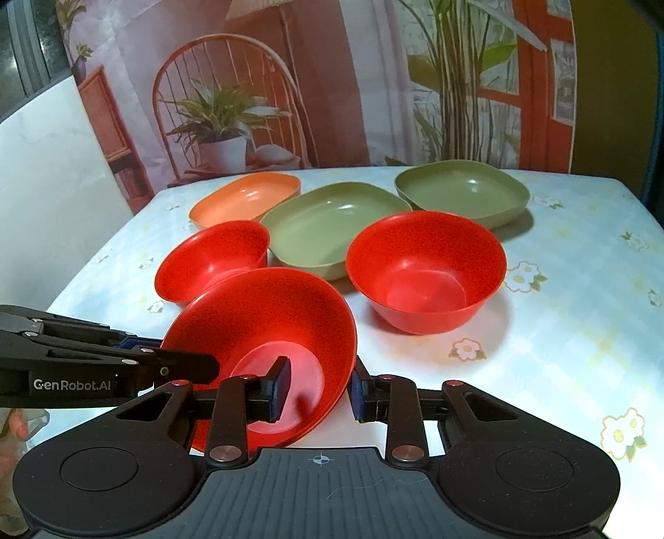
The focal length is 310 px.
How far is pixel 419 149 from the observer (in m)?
0.51

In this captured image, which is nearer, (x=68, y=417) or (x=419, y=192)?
(x=68, y=417)

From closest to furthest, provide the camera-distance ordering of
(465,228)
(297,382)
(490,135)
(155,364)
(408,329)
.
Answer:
(155,364), (297,382), (408,329), (465,228), (490,135)

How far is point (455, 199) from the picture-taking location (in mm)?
339

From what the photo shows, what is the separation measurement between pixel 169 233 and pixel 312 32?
42.5 cm

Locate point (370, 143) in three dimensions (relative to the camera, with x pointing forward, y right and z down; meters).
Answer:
(0.535, 0.097, -0.277)

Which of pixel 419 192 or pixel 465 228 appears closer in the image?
pixel 465 228

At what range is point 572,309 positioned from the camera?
7.66 inches

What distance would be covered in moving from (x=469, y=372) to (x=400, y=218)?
0.14 m

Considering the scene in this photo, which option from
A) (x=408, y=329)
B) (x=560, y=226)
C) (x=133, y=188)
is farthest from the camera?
(x=133, y=188)

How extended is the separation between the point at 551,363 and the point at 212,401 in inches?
8.43

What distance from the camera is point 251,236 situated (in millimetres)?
301

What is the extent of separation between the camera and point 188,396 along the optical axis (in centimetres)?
8.0

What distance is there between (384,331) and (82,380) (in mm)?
198

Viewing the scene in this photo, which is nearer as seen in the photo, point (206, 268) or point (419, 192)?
point (206, 268)

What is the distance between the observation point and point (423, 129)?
0.47 metres

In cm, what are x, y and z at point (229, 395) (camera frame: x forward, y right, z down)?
(8.2, -2.5, 3.0)

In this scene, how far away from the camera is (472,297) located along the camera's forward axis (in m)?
0.22

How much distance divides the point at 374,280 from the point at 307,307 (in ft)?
0.30

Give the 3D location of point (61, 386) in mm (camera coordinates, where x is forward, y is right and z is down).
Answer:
(75, -89, 33)

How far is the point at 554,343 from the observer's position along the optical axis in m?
0.18

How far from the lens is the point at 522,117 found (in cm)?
37.2

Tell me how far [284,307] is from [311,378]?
0.04m
